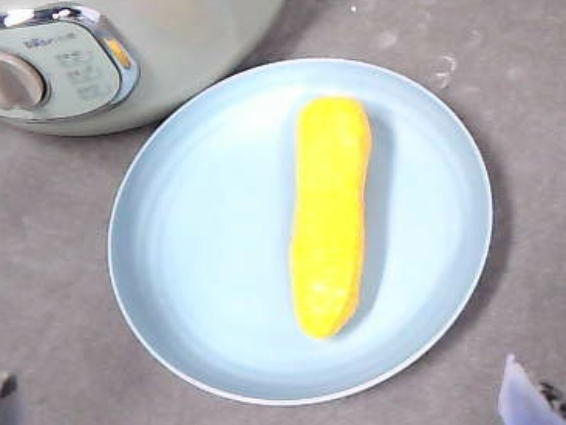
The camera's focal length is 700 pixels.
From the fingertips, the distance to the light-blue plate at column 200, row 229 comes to 263 millimeters.
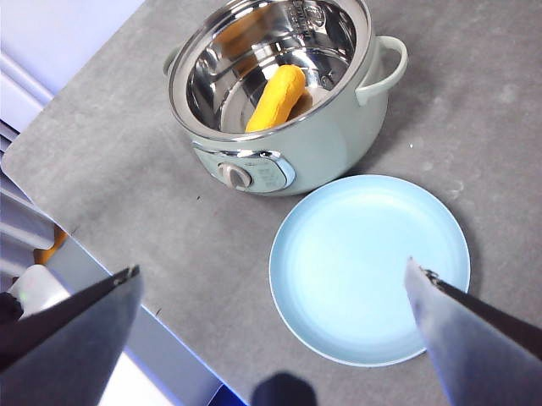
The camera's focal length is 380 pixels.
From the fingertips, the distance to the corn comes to 355 millimeters.
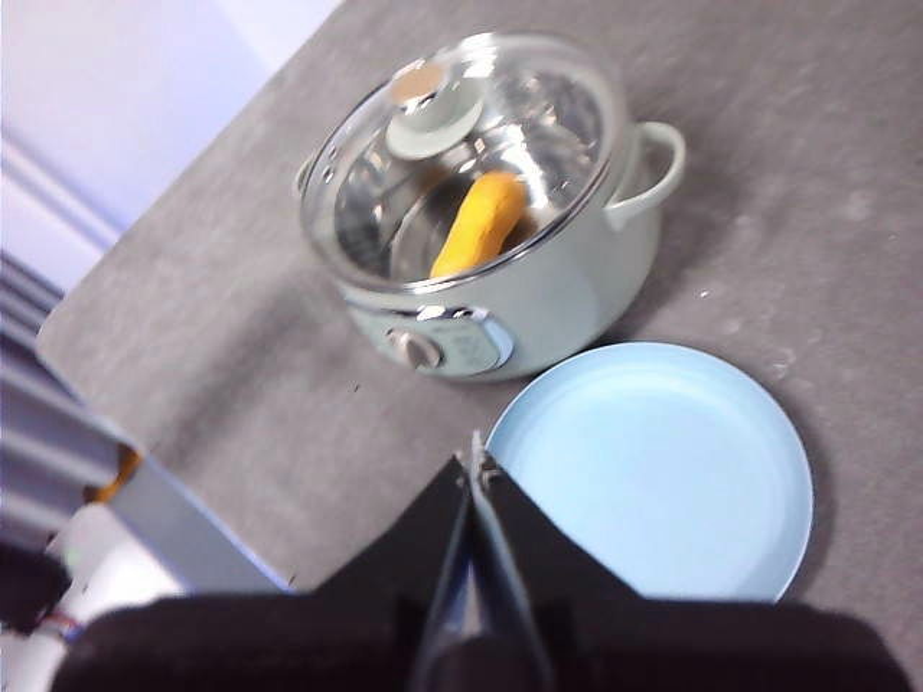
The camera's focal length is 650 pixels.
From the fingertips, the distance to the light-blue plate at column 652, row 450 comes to 313 millimeters.
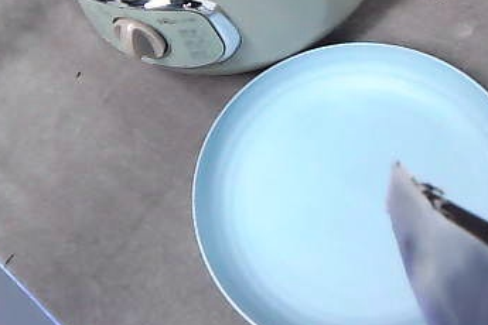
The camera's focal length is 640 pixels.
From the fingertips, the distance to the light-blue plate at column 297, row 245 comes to 290 millimeters.
